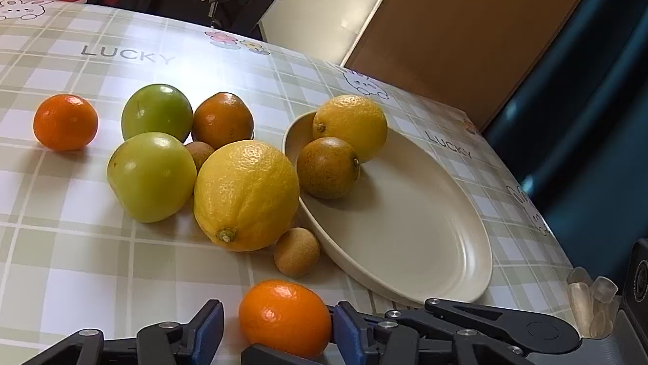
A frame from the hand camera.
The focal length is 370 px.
Turn this photo 90° to the right: does the orange at (65, 122) end up below or above the lemon at (247, 191)?

Above

Using clock directions with 12 straight ahead, is the orange at (65, 122) nearer 9 o'clock or 3 o'clock for someone behind the camera facing the same way?

9 o'clock

